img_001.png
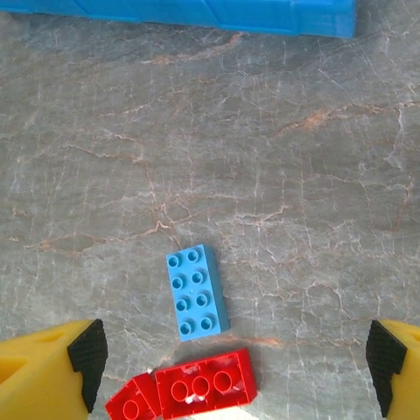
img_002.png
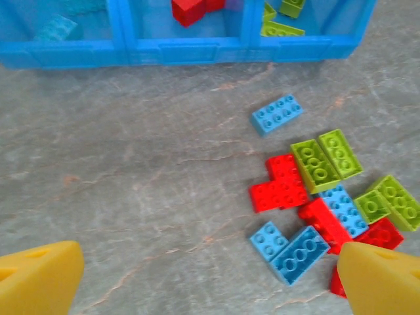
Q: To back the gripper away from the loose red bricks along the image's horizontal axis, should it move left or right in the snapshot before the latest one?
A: right
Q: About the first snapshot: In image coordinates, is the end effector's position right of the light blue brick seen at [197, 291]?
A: yes
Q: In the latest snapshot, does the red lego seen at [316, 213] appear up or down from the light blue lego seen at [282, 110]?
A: down
